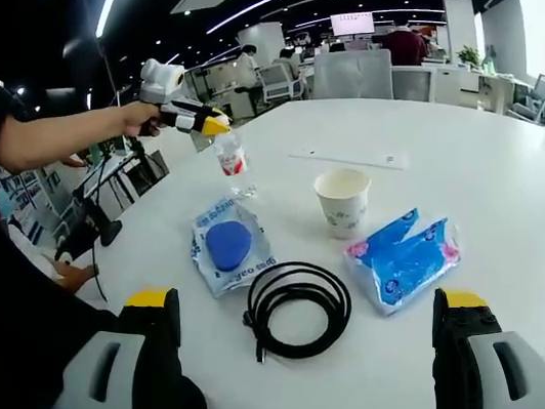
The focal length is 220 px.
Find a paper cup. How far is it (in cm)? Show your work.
Position in the image: (340, 189)
Edge pixels: (342, 169), (342, 238)
Apparent size = 238 - 169 = 69 px
Actual size ≈ 10.1 cm
Distance from the camera = focal length * actual size / apparent size = 220 * 10.1 / 69 = 32.2 cm
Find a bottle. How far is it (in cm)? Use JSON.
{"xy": [228, 148], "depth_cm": 38.1}
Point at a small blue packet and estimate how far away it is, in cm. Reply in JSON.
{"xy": [392, 268], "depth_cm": 22.5}
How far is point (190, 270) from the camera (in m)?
0.33
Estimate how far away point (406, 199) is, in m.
0.36
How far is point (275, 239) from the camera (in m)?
0.35
